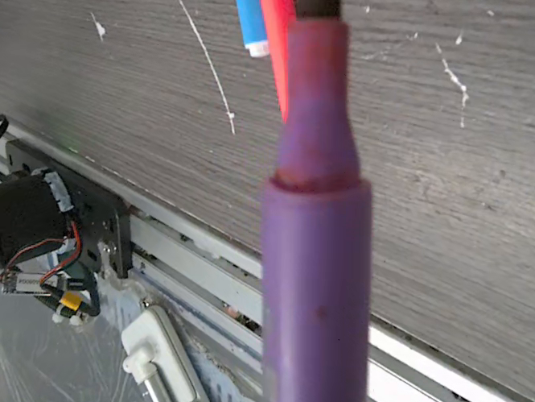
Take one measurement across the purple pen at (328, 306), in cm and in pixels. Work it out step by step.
Actual size: about 1.4 cm
Edge pixels: (265, 306), (369, 306)
Size in pixels = 369 - 265 = 104 px
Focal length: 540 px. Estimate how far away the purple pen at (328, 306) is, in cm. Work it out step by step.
Distance from the camera = focal length * actual size / size in pixels = 540 * 1.4 / 104 = 7.3 cm
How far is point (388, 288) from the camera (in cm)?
25.6
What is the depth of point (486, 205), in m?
0.213
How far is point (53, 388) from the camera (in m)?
0.605
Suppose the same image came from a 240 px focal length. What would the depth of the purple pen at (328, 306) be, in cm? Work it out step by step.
Distance from the camera = focal length * actual size / size in pixels = 240 * 1.4 / 104 = 3.2 cm
